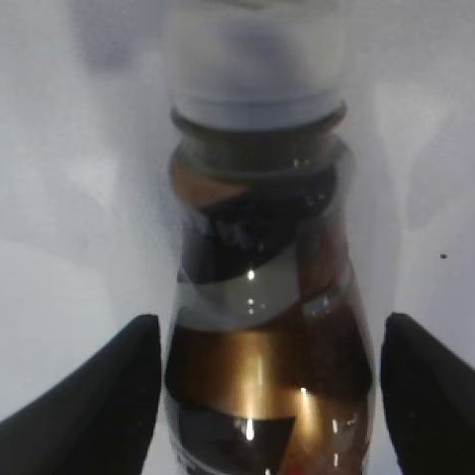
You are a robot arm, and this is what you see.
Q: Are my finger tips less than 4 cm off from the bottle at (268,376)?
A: Yes.
